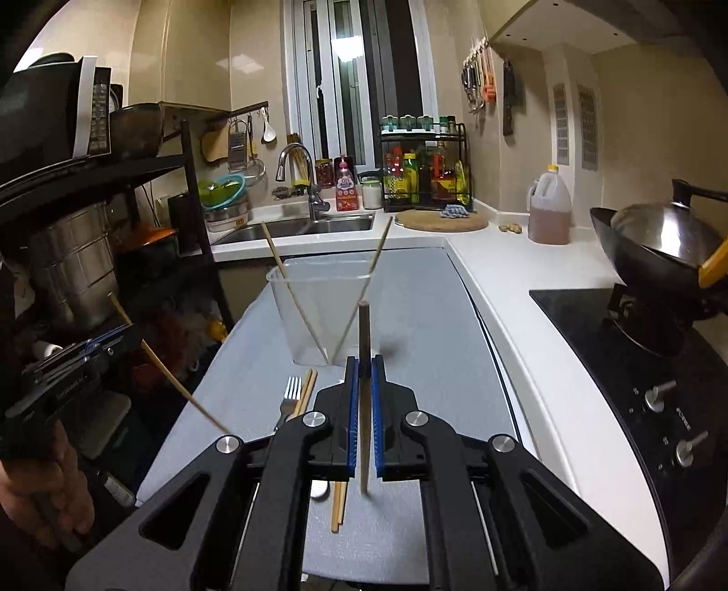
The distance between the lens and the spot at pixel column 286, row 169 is 126.8 cm.
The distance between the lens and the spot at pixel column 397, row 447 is 7.1 cm.
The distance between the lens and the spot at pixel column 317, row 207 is 121.3 cm.
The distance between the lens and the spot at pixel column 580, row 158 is 60.3 cm.
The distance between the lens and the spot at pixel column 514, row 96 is 64.5 cm.
